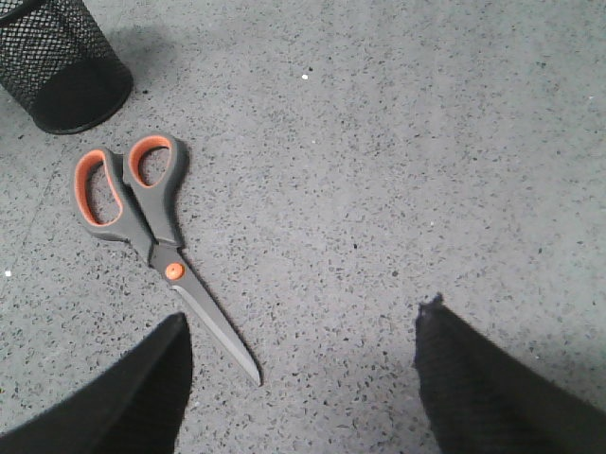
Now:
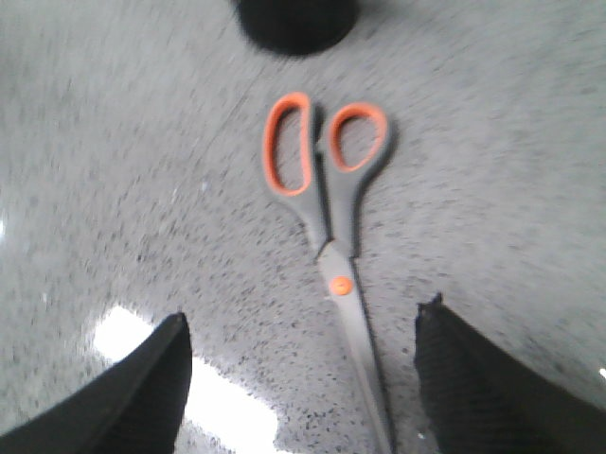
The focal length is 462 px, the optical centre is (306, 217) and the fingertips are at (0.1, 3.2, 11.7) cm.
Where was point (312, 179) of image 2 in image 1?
[125, 202]
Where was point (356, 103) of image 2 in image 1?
[144, 137]
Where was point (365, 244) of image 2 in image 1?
[188, 235]
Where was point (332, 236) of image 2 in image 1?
[155, 239]
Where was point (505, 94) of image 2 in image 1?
[255, 94]
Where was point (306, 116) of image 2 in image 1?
[106, 161]
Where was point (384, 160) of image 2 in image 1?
[183, 169]
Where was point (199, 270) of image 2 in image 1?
[49, 325]
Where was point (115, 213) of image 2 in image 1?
out of view
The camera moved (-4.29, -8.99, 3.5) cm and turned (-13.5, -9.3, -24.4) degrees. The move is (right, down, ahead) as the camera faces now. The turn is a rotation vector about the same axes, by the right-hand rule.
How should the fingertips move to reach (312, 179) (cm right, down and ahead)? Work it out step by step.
Same point in image 1: (125, 202)
Lens distortion: small
With the camera's turn undone = (125, 202) rotated by (13.5, 9.3, 24.4) degrees = (243, 37)
Shift in y = 37 - 179 = -142 px
Pixels from centre = 37 - 217 = -180 px
Depth = (focal length * move down - pixels from centre * move ahead) / shift = (462 * (-8.99) - (-180) * 3.5) / (-142) = (-4153.38 - (-630)) / (-142) = -3523.38 / (-142) = 24.8 cm
Right of the camera = (x - centre x) * depth / focal length = (312 - 306) * 24.8 / 462 = 0.3 cm
Down from the camera = (y - centre y) * depth / focal length = (179 - 217) * 24.8 / 462 = -2.0 cm
Offset = (right, down, depth) - fingertips = (0.3, -2.0, 24.8) - (0.1, 3.2, 11.7) = (0.2, -5.2, 13.1) cm
Between the fingers? no
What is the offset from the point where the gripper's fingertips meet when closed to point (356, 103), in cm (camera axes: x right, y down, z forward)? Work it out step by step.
Same point in image 1: (144, 137)
Lens distortion: small
With the camera's turn undone = (144, 137) rotated by (13.5, 9.3, 24.4) degrees = (285, -23)
Shift in y = -23 - 103 = -126 px
Pixels from centre = -23 - 217 = -240 px
Depth = (focal length * move down - pixels from centre * move ahead) / shift = (462 * (-8.99) - (-240) * 3.5) / (-126) = (-4153.38 - (-840)) / (-126) = -3313.38 / (-126) = 26.3 cm
Right of the camera = (x - centre x) * depth / focal length = (356 - 306) * 26.3 / 462 = 2.8 cm
Down from the camera = (y - centre y) * depth / focal length = (103 - 217) * 26.3 / 462 = -6.5 cm
Offset = (right, down, depth) - fingertips = (2.8, -6.5, 26.3) - (0.1, 3.2, 11.7) = (2.7, -9.7, 14.6) cm
Between the fingers? no
